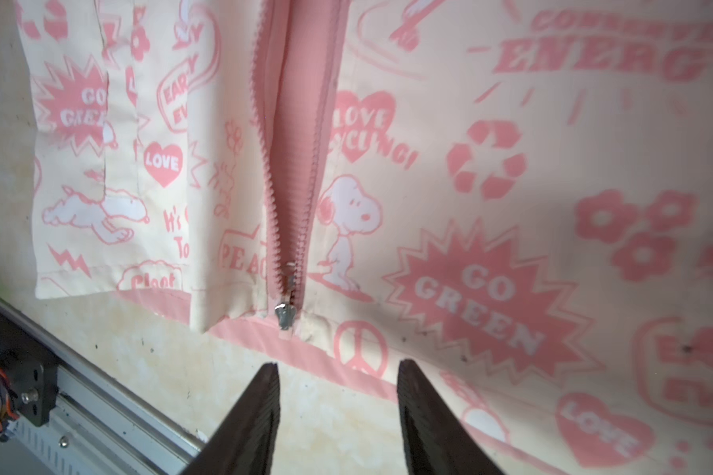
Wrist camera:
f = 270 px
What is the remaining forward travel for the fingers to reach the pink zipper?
~7.9 centimetres

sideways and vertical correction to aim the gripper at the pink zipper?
1.7 centimetres to the left, 10.8 centimetres up

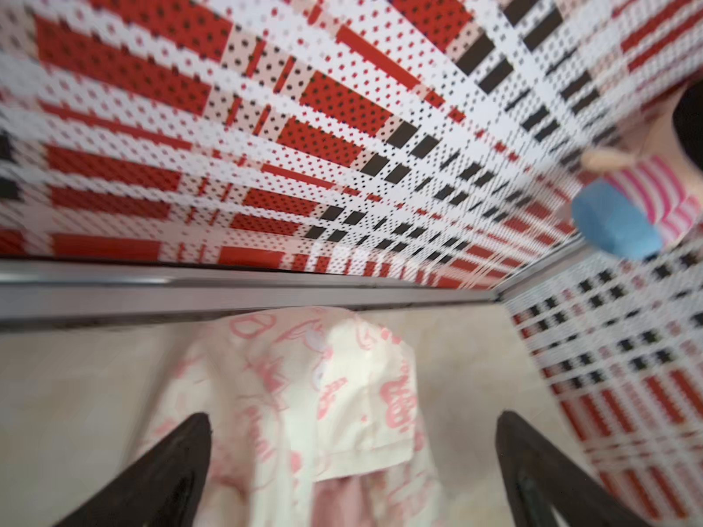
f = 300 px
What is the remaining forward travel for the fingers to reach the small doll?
~20.4 centimetres

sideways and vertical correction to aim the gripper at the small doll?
30.5 centimetres to the right, 3.7 centimetres up

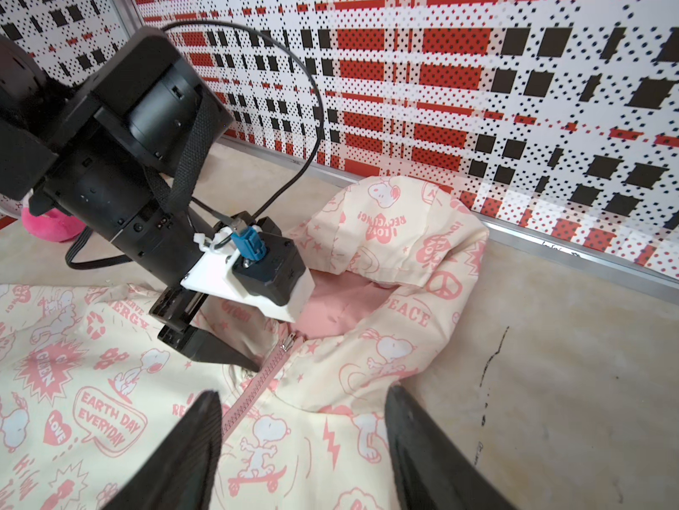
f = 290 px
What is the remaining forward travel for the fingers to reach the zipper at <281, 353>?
~14.3 centimetres

